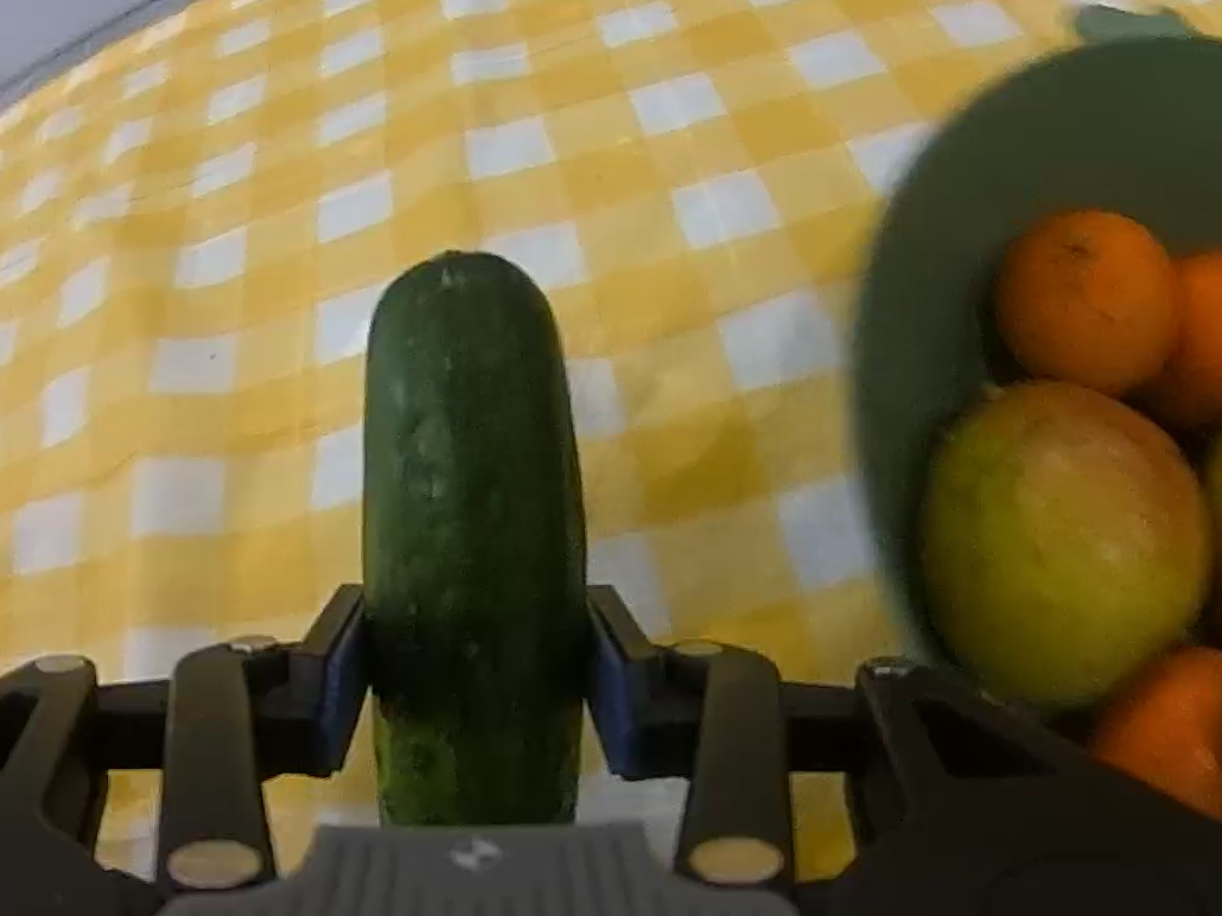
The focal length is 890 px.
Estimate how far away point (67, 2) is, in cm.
149.4
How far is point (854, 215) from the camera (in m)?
0.25
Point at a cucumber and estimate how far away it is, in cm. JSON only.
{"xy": [475, 489], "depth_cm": 12.5}
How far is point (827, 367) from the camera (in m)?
0.23
